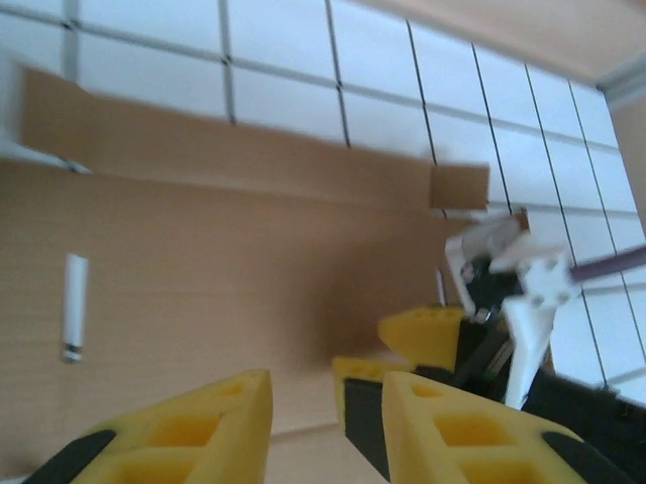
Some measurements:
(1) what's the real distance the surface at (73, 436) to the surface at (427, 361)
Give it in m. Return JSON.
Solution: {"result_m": 0.207}
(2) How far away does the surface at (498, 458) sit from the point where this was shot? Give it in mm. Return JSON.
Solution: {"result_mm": 58}
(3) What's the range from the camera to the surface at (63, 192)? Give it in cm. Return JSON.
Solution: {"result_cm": 22.6}
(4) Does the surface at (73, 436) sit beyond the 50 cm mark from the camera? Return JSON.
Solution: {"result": false}
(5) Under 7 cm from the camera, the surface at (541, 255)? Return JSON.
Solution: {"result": false}
